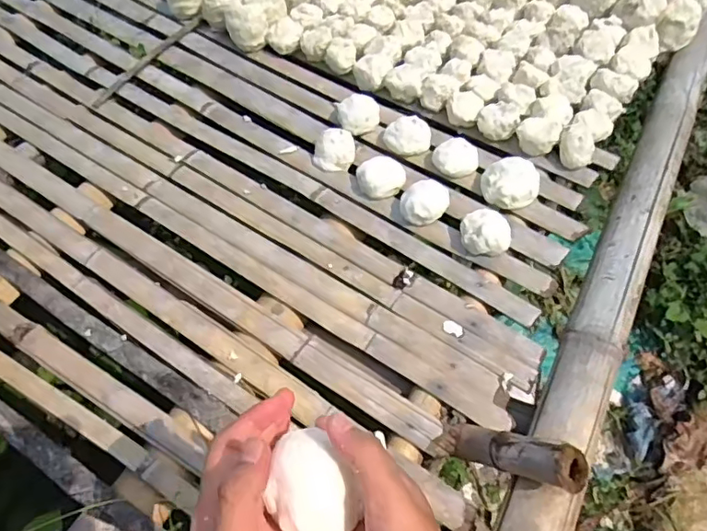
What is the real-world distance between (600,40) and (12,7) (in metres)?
1.309

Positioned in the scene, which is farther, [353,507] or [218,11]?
[218,11]

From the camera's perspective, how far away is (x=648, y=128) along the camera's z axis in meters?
1.012

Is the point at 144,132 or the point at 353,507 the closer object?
the point at 353,507

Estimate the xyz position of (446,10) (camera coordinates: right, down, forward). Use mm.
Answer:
(196, -540, 1170)

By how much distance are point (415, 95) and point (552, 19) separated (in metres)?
0.361

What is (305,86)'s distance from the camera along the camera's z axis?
1112mm

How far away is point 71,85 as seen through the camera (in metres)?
1.144

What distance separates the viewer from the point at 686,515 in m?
1.234

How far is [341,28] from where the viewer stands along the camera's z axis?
1142 mm

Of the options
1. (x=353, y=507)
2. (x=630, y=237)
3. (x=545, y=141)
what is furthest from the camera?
(x=545, y=141)

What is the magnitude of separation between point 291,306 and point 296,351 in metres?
0.083

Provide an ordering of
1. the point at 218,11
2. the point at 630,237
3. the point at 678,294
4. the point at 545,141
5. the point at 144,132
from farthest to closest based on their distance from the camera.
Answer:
the point at 678,294 > the point at 218,11 > the point at 144,132 > the point at 545,141 > the point at 630,237

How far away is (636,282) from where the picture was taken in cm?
80.8

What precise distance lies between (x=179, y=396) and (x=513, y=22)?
0.960 metres

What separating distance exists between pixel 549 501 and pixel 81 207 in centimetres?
86.1

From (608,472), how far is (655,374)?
0.318m

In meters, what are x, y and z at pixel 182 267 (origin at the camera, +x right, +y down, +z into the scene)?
(-0.274, 0.003, 0.888)

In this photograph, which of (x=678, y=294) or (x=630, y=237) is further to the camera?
(x=678, y=294)

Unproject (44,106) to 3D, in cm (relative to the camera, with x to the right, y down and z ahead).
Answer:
(-62.1, -32.0, 111.0)

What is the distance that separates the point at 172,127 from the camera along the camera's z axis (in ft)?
3.486

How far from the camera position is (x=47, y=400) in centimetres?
76.3

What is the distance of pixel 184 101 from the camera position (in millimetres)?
1107
